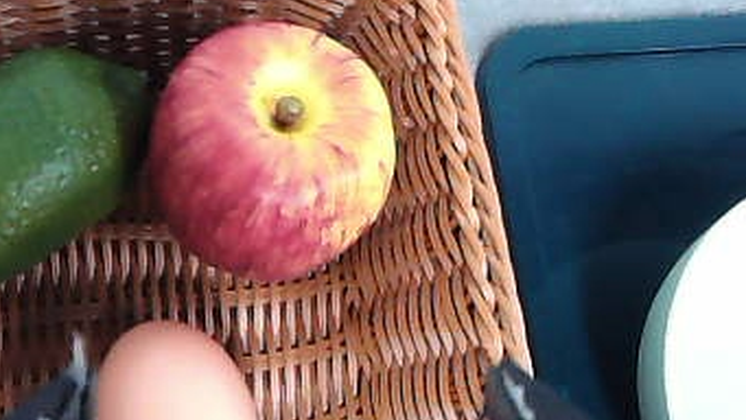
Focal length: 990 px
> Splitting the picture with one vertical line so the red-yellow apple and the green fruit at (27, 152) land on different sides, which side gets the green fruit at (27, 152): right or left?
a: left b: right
a: left
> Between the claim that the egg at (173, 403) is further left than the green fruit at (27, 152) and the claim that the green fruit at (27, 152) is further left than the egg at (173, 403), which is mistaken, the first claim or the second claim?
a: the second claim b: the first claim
b: the first claim
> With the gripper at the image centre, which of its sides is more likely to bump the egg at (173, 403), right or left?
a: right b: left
b: left
